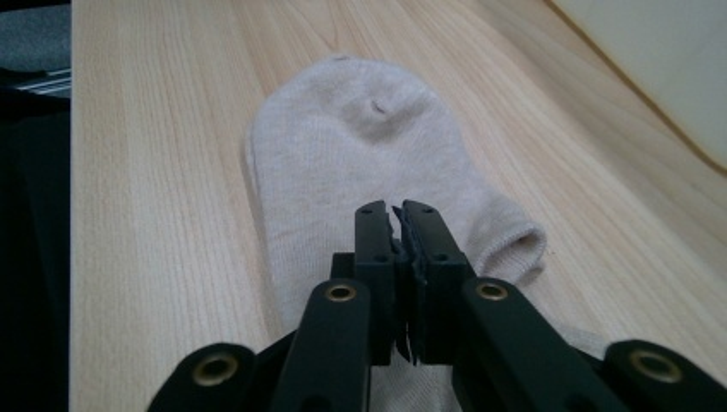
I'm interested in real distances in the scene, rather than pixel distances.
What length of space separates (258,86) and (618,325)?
17.4cm

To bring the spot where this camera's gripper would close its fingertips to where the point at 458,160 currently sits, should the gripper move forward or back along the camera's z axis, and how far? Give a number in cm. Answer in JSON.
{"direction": "forward", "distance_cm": 2.1}

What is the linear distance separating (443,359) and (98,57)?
21.6 cm

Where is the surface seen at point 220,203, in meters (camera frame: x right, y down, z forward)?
(-0.055, -0.001, 0.143)

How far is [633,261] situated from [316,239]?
0.115 metres

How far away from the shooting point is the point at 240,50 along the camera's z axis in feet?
0.628

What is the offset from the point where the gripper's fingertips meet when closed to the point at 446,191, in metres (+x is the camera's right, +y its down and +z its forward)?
(0.019, -0.011, 0.013)

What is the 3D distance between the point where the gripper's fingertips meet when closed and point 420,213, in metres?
0.030

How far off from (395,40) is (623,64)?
11.3 centimetres

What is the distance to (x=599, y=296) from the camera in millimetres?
128

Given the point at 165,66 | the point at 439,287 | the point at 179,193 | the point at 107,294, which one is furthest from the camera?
the point at 165,66

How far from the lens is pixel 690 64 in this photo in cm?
15.2

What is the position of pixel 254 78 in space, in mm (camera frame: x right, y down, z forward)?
(-52, -62, 180)

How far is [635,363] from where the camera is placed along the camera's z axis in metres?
0.049

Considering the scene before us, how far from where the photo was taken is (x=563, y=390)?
0.044m

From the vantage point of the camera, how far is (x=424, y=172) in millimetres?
129

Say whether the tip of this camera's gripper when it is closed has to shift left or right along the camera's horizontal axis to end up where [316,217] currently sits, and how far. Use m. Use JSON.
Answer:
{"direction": "left", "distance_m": 0.023}

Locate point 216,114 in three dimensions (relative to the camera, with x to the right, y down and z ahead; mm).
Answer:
(-66, -41, 168)

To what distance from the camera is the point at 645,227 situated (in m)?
0.142

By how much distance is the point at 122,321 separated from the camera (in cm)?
11.9

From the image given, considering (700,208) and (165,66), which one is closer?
(700,208)

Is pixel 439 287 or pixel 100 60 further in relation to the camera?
pixel 100 60

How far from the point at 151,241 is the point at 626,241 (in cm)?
17.6

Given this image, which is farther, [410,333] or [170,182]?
[170,182]

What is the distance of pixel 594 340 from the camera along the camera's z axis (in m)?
0.119

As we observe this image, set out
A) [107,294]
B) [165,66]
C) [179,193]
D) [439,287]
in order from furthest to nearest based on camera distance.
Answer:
[165,66] → [179,193] → [107,294] → [439,287]
